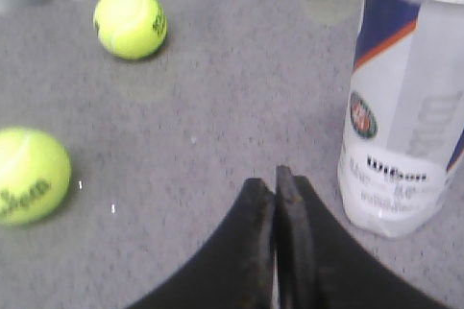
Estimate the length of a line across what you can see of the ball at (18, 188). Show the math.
Real span ≈ 6.6 cm
Opposite edges: (18, 128), (18, 224)
Apparent span = 224 - 128 = 96 px
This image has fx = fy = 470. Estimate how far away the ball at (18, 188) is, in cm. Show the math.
Depth = focal length × real span / apparent span = 470 × 6.6 / 96 = 32.3 cm
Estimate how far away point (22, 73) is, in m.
0.463
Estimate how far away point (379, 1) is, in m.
0.208
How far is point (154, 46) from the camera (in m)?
0.451
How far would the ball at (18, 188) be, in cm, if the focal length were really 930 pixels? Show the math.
Depth = focal length × real span / apparent span = 930 × 6.6 / 96 = 63.9 cm
